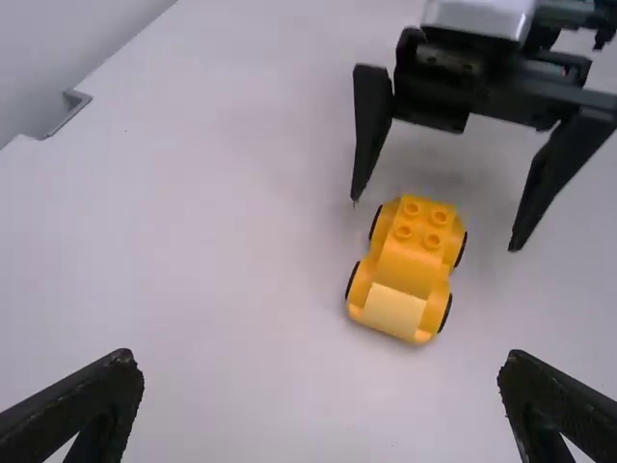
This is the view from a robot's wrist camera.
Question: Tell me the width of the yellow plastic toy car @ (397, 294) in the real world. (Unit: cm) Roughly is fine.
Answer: approximately 5cm

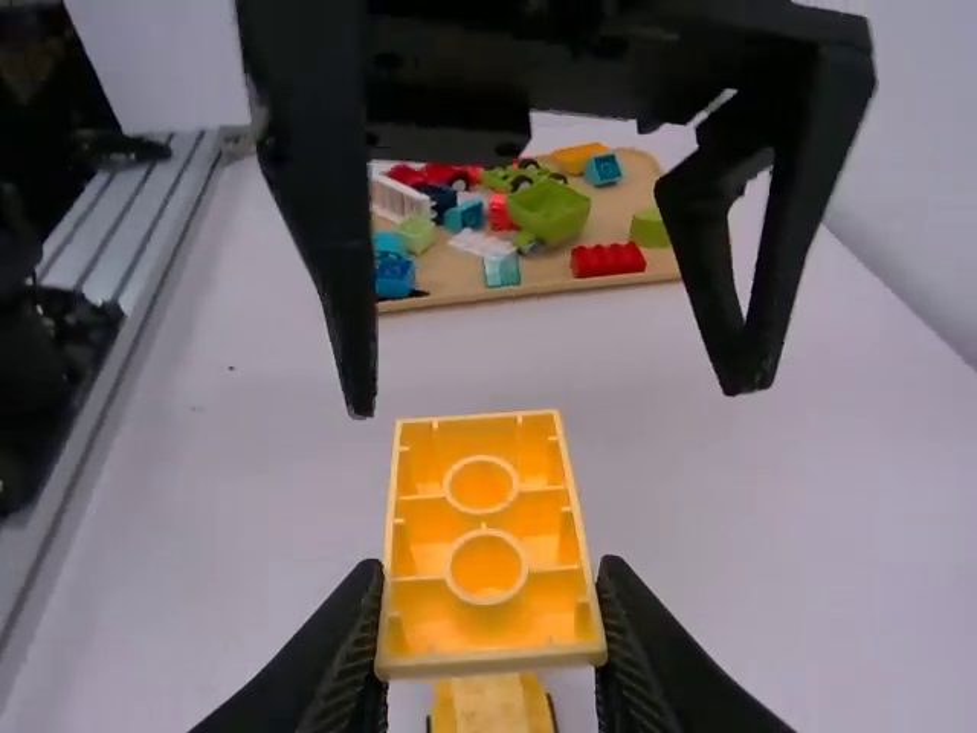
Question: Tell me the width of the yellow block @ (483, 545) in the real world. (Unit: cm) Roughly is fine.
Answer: approximately 3cm

